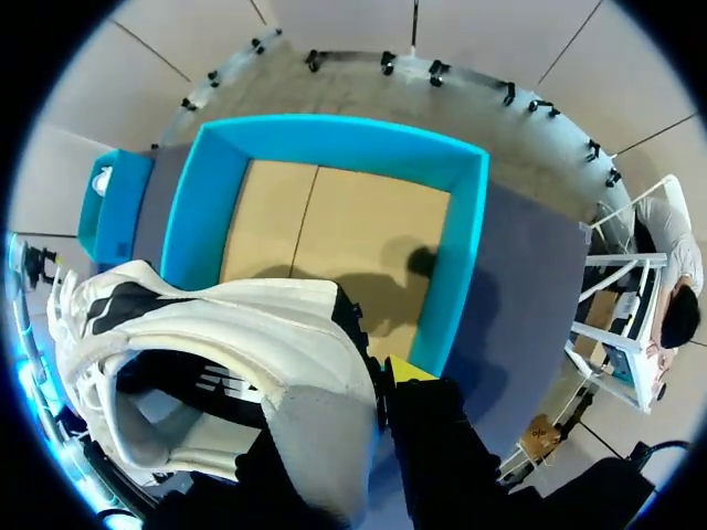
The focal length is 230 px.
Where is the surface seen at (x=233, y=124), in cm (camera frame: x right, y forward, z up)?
(-17.5, 21.9, 19.2)

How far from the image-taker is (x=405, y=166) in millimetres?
281

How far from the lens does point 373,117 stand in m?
1.120

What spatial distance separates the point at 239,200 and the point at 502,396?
60.0cm

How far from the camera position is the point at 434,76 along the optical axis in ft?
3.370

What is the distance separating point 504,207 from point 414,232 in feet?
0.540

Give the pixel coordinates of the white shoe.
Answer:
(244, 332)

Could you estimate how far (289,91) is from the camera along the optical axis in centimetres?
115.4

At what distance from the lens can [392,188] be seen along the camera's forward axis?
13.24 inches

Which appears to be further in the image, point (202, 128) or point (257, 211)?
point (257, 211)

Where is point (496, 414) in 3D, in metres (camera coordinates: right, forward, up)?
(0.244, 0.332, -0.273)

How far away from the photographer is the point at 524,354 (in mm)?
328

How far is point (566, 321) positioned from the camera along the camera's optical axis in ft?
1.052

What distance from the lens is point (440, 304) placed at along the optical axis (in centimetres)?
25.3

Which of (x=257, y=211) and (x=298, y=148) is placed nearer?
(x=298, y=148)

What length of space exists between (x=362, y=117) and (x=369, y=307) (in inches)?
48.08

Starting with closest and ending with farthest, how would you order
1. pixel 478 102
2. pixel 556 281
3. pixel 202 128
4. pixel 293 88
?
pixel 202 128
pixel 556 281
pixel 478 102
pixel 293 88

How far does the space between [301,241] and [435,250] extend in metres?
0.207
